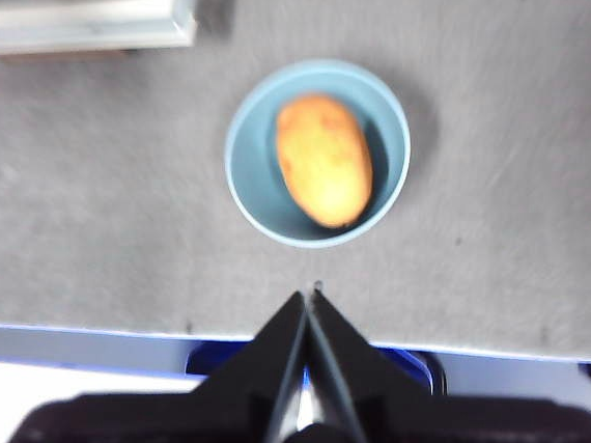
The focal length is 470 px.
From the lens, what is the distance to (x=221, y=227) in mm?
367

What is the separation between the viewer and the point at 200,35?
0.396 m

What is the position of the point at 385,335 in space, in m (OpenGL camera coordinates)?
(0.062, -0.079, -0.323)

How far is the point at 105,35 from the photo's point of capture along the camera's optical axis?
1.203 feet

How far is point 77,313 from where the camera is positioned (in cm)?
39.0

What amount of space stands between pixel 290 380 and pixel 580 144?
0.962 ft

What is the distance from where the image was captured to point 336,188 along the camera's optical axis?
28.3 centimetres

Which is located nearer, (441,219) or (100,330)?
(441,219)

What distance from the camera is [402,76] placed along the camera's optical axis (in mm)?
343

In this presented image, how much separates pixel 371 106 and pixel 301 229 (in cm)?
9.5

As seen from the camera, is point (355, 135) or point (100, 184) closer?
point (355, 135)

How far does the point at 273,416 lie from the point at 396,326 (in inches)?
10.16

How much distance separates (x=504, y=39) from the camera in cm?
32.6

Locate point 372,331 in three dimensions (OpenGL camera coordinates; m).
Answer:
(0.054, -0.076, -0.325)

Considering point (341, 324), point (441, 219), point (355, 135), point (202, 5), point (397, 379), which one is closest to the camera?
point (397, 379)

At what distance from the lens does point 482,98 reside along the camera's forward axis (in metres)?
0.325

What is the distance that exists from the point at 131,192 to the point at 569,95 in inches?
13.26

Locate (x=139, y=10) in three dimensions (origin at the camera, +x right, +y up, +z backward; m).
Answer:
(-0.119, 0.161, -0.360)

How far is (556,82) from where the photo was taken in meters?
0.313

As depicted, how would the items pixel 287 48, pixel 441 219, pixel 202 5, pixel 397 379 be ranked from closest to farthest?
pixel 397 379
pixel 441 219
pixel 287 48
pixel 202 5

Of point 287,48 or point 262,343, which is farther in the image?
point 287,48

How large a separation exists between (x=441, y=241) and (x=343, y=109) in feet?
0.369

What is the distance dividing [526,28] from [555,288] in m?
0.182
